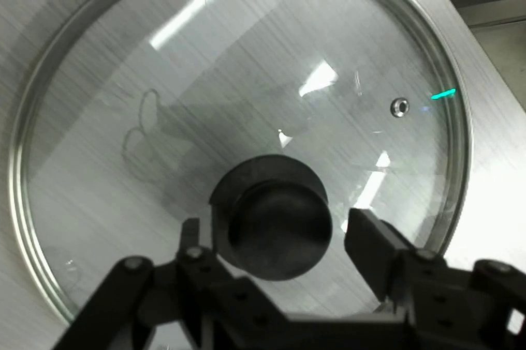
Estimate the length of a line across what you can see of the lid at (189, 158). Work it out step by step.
True size ≈ 26.0 cm
Edge pixels: (11, 161), (468, 154)
Apparent size = √((468 − 11)² + (161 − 154)²) = 457 px
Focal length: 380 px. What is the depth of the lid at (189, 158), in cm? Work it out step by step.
Depth = focal length × true size / apparent size = 380 × 26.0 / 457 = 21.6 cm
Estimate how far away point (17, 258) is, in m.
0.22
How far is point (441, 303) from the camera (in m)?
0.09
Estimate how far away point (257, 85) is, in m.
0.20
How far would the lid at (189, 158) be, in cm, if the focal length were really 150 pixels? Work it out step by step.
Depth = focal length × true size / apparent size = 150 × 26.0 / 457 = 8.5 cm
